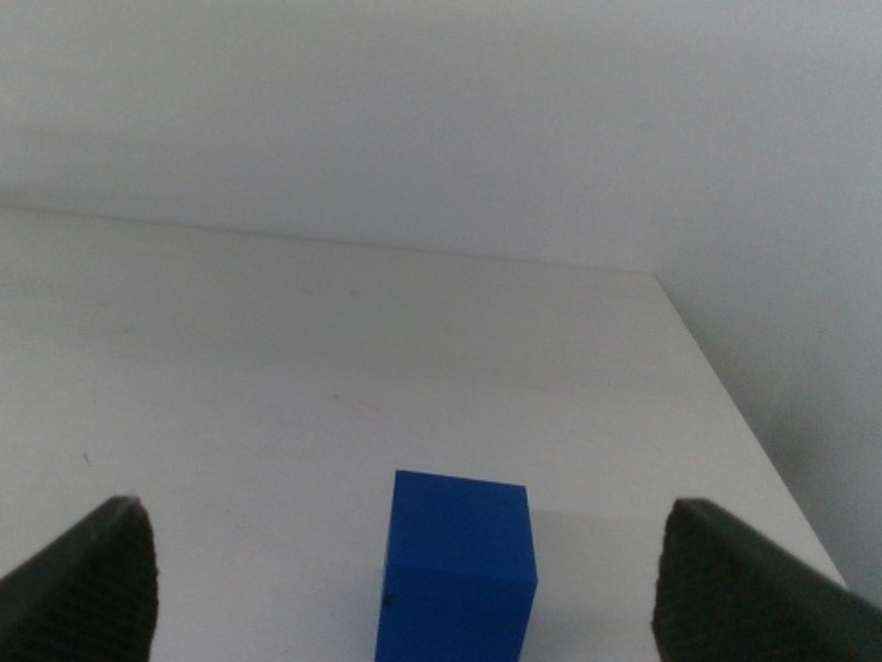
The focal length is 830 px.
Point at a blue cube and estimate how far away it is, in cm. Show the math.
Location: (460, 563)
Edges: (387, 565), (534, 582)
Span in pixels = sqrt((534 - 387)^2 + (582 - 565)^2) = 148 px
Physical span: about 4.6 cm
Depth = focal length * physical span / span in pixels = 830 * 4.6 / 148 = 25.8 cm
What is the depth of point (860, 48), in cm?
56.9
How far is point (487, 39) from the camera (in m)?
0.579
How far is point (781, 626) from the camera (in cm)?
8.7
